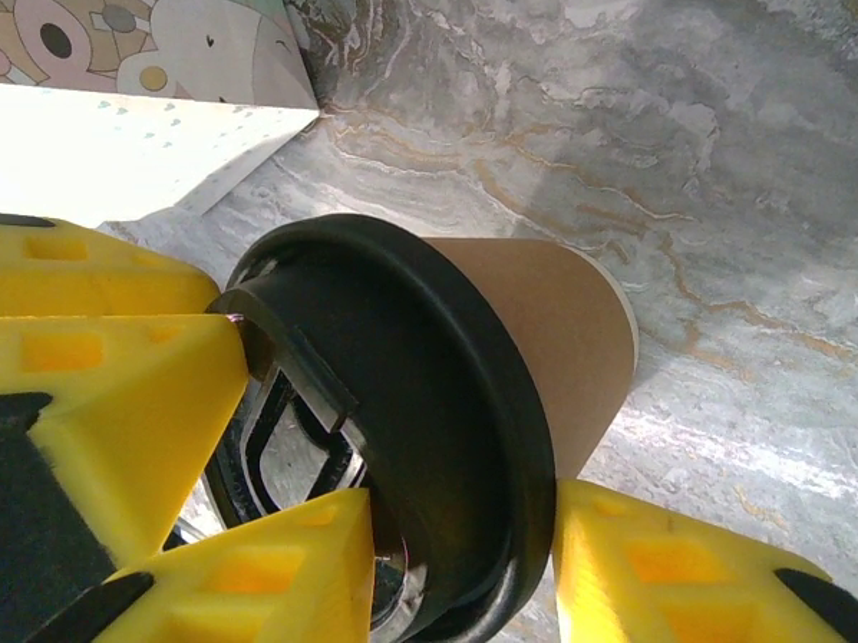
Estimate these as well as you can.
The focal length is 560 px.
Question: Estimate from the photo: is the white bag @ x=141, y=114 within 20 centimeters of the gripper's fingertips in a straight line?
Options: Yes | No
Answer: Yes

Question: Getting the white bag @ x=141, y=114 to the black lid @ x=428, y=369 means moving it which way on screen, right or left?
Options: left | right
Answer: right

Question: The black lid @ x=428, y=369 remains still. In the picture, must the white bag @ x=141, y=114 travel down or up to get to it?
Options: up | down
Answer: down

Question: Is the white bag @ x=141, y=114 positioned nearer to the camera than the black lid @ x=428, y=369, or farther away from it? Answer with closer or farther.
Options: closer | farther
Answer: farther

